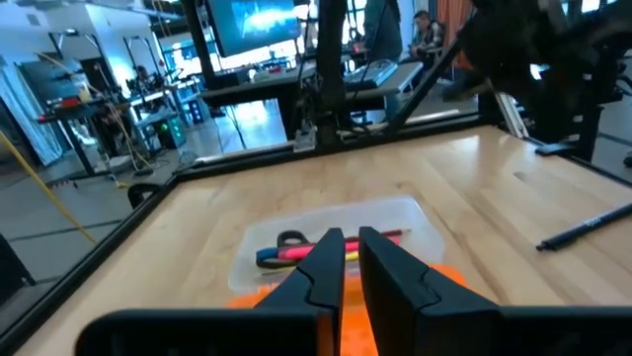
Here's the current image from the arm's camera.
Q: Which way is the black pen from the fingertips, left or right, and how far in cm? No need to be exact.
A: 23 centimeters right, approximately.
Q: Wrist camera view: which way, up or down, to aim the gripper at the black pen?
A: Down, toward the black pen.
